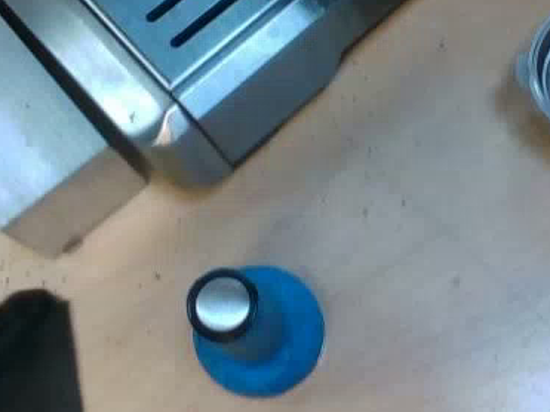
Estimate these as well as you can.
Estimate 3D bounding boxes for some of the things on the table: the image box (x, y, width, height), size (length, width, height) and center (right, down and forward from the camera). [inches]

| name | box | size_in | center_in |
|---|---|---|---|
| blue coffee tamper | [187, 267, 138, 130] | [1.9, 1.6, 2.8] | [-0.2, 1.7, 12.9] |

